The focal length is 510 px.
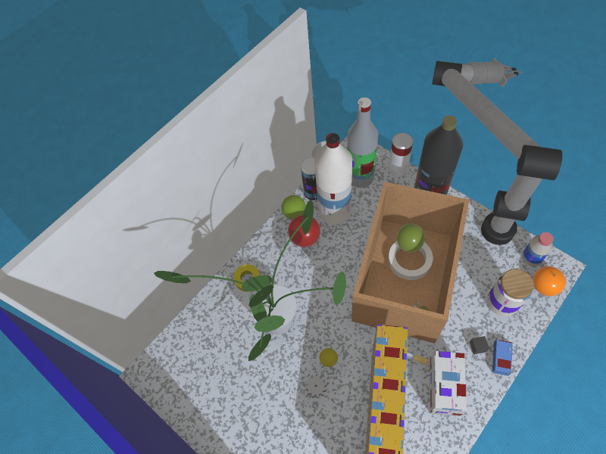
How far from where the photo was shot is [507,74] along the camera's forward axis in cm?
144.1

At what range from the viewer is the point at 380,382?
0.975 metres

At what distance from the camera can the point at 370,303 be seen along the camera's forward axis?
109.4 centimetres

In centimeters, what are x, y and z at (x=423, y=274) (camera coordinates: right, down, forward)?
(29.8, 11.7, 125.9)

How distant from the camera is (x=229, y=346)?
4.023 ft

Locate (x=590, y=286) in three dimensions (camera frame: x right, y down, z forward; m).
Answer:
(1.211, 0.251, 2.154)

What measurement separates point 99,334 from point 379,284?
742mm

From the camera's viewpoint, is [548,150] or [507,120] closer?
[548,150]

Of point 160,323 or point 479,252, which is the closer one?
point 479,252

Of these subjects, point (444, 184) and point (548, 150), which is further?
point (444, 184)

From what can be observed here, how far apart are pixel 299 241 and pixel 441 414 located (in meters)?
0.515

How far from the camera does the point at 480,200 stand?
2389 mm

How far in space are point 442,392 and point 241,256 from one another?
1.943 ft

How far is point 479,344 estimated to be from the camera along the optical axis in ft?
3.797

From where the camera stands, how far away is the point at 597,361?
79.03 inches

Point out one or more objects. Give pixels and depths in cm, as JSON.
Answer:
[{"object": "box", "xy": [502, 357], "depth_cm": 114.3}, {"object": "ball", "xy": [328, 357], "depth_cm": 115.5}, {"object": "can", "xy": [309, 178], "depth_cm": 131.0}, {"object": "bottle", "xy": [363, 145], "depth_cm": 125.0}]

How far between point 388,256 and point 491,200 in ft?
4.266

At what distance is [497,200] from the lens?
3.978 ft
